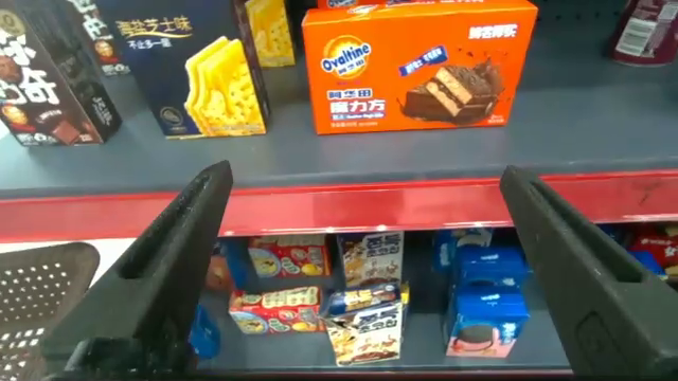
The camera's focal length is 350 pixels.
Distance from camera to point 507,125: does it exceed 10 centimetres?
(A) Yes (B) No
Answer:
(A) Yes
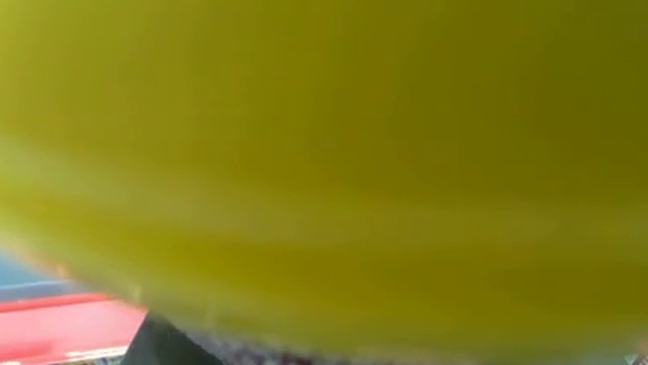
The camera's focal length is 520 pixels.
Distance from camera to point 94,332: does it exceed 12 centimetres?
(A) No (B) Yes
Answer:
(B) Yes
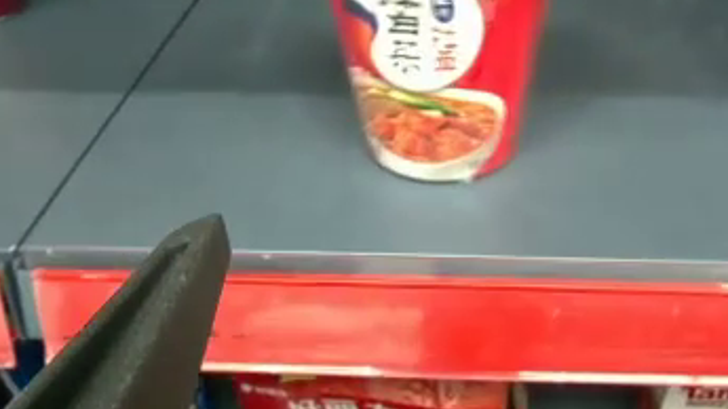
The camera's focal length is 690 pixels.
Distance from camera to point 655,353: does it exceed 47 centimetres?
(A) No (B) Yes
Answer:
(A) No
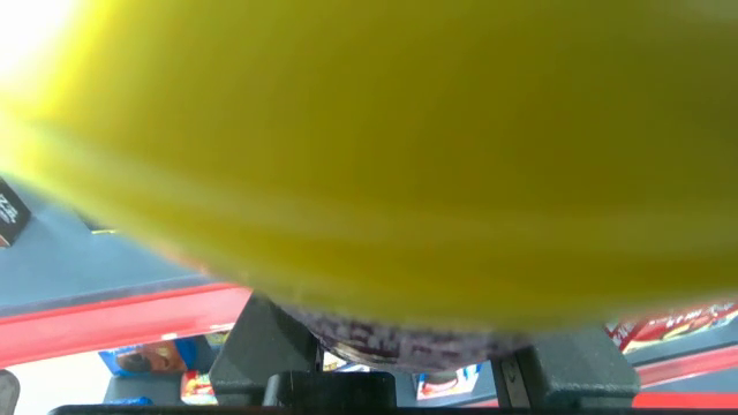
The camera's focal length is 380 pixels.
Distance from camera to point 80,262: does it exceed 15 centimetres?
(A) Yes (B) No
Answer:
(A) Yes
